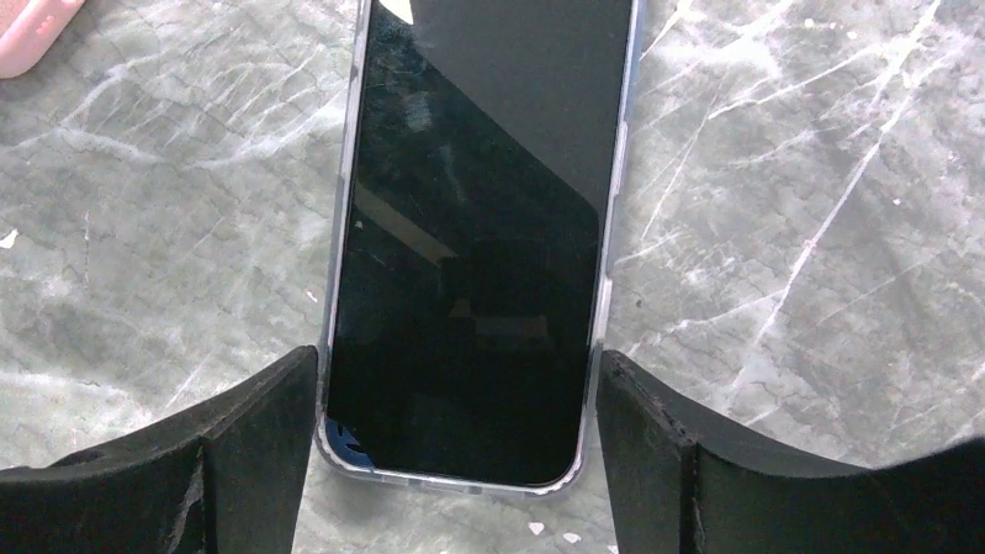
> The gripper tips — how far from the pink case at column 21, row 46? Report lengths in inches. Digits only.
5.8
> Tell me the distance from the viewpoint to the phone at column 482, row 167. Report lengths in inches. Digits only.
5.7
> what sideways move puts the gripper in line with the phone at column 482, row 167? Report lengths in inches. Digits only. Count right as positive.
0.2
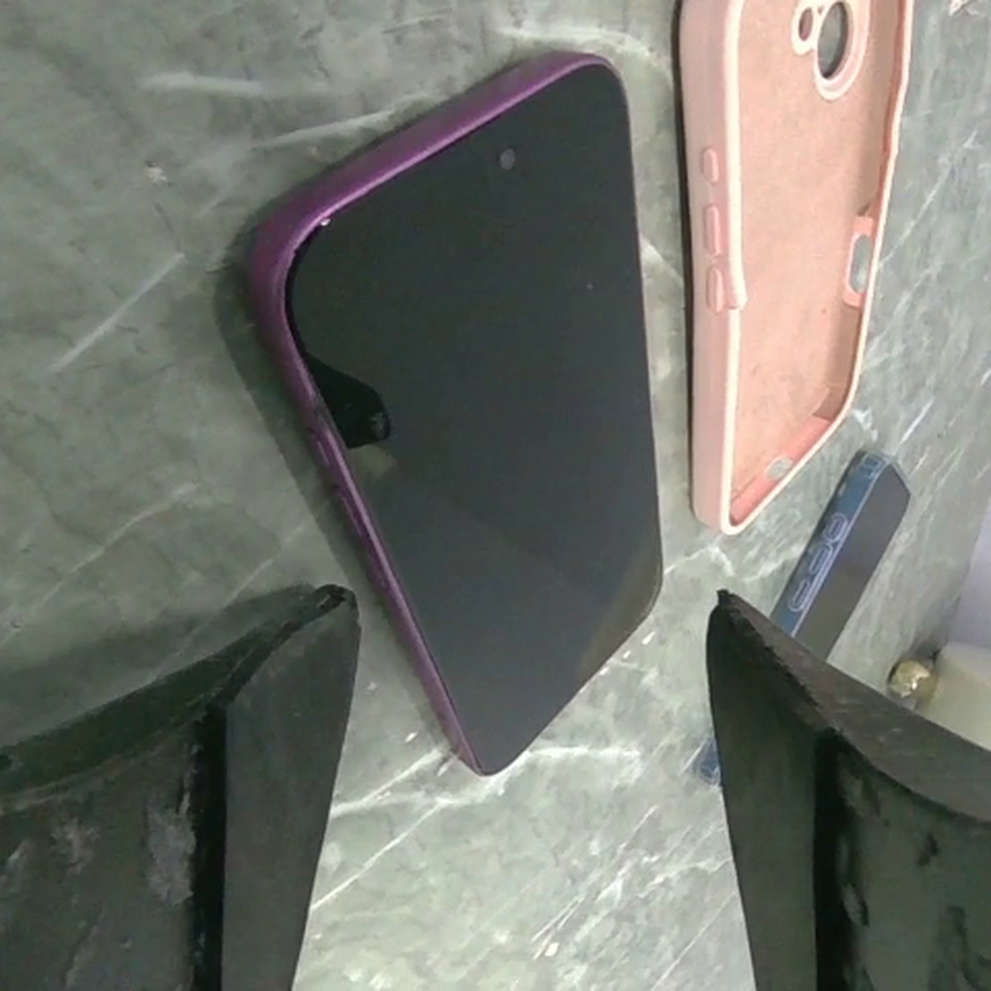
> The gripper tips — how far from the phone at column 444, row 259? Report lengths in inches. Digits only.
2.3
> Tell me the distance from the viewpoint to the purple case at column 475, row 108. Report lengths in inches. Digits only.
5.1
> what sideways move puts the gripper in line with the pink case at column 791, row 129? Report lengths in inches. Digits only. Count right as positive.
2.2
